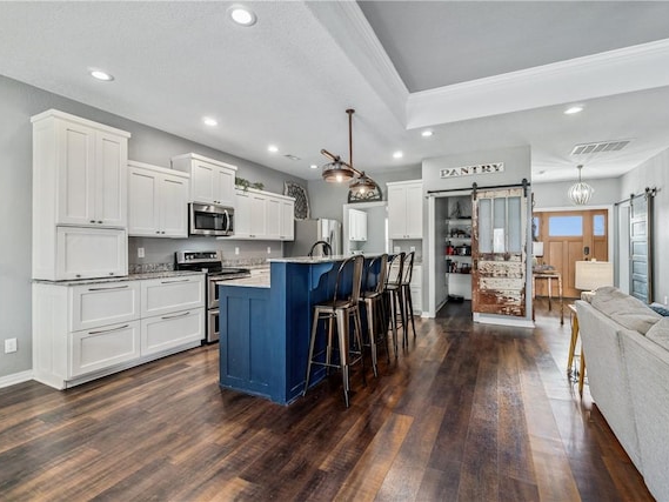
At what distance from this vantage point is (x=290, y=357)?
2575 millimetres

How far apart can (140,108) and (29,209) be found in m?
1.50

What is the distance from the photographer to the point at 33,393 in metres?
2.82

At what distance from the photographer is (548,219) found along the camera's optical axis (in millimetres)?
7511

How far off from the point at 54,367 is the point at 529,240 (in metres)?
5.89

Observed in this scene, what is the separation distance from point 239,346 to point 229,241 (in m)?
2.98

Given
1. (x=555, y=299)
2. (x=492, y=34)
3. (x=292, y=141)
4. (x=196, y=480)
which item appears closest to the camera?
(x=196, y=480)

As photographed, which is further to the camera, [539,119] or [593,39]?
[539,119]

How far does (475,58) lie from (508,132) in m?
1.44

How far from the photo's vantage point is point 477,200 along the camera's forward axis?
5.03m

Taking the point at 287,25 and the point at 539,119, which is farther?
the point at 539,119

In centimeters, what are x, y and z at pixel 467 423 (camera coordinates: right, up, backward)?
(92, -119, -216)

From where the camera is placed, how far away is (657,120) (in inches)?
147

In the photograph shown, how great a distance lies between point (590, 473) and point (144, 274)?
414 centimetres

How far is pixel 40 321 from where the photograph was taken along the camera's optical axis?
308 cm

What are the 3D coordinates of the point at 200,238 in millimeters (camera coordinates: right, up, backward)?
(-1986, 193, -4807)

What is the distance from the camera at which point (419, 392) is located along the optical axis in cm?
265

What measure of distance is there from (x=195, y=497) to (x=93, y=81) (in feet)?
11.7

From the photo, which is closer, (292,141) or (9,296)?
(9,296)

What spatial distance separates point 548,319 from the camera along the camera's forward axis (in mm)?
5130

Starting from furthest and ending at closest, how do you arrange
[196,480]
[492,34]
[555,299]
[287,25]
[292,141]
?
[555,299]
[292,141]
[492,34]
[287,25]
[196,480]

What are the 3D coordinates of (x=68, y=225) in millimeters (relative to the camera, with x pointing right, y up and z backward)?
(-2434, 238, -3010)

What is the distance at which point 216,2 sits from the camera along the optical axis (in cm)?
207
